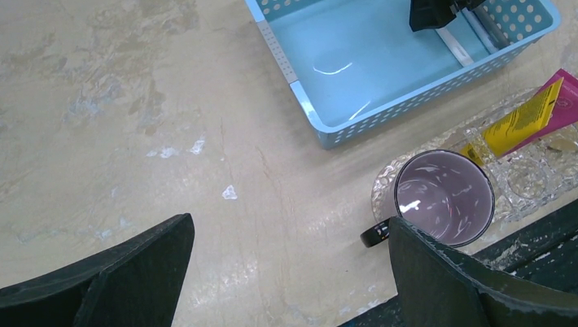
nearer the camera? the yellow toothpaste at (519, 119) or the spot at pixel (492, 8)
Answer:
yellow toothpaste at (519, 119)
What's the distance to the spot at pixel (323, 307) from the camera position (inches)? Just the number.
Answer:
14.5
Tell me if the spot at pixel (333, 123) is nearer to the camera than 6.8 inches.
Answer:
Nope
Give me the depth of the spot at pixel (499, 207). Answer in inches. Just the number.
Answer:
12.8
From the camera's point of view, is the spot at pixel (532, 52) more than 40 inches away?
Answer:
Nope
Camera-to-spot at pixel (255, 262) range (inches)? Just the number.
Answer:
15.2
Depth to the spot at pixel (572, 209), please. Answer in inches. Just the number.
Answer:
15.1
